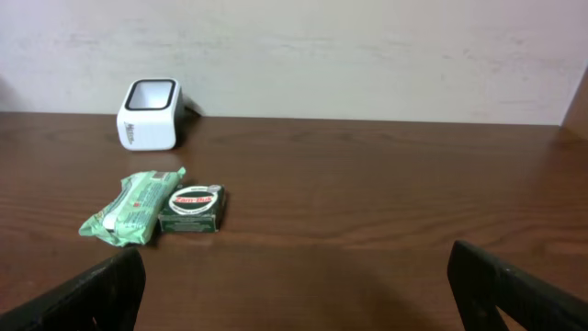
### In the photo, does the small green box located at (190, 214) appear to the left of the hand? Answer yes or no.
yes

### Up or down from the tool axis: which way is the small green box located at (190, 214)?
down

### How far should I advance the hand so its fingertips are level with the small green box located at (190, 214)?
approximately 0.20 m

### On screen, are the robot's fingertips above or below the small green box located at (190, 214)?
below

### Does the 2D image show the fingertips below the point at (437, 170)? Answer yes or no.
yes

